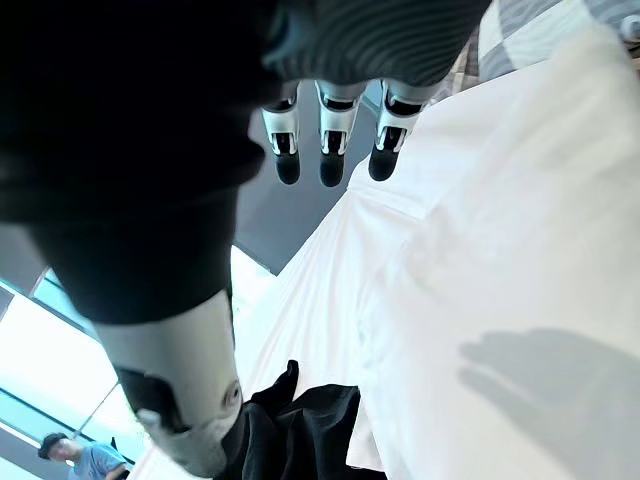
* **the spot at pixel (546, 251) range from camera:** 21.5 cm
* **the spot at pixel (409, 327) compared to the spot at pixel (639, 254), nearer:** the spot at pixel (639, 254)
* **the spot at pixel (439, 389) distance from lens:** 22.1 cm
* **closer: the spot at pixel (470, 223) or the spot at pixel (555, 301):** the spot at pixel (555, 301)
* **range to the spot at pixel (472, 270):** 26.0 cm
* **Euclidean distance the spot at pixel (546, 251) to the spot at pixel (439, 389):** 12.5 cm
